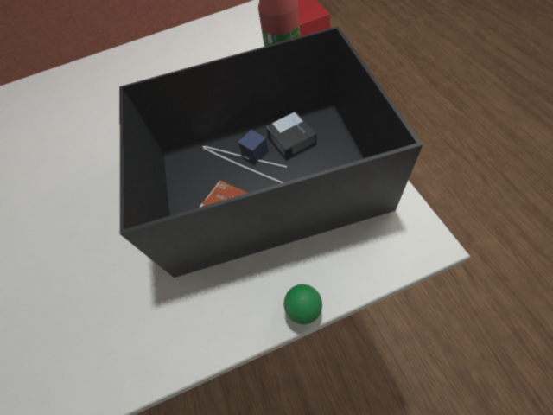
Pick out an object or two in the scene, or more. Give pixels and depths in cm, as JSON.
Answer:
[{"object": "box", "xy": [291, 135], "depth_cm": 62.5}, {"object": "ball", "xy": [302, 304], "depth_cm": 43.0}, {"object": "cube", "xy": [253, 146], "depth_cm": 60.7}]

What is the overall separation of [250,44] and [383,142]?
0.547 metres

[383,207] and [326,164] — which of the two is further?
[326,164]

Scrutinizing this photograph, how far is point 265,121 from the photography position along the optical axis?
2.270ft

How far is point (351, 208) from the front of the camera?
1.631 ft

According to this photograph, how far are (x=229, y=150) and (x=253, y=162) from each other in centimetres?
6.6

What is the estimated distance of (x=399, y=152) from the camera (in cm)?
40.4

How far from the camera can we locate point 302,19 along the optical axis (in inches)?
55.89

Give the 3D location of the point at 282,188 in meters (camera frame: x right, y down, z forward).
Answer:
(0.007, -0.024, 0.401)

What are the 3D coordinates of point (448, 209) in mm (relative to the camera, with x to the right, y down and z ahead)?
(844, 11, 1541)

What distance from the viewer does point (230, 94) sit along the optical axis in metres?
0.611

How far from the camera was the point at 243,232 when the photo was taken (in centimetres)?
46.6

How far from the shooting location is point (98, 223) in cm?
61.0

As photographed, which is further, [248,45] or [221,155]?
[248,45]

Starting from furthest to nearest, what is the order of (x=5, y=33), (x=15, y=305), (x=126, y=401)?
(x=5, y=33) → (x=15, y=305) → (x=126, y=401)

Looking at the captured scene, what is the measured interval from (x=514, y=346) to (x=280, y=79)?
1.351 metres

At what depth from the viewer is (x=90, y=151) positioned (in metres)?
0.715

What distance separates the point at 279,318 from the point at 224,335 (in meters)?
0.087
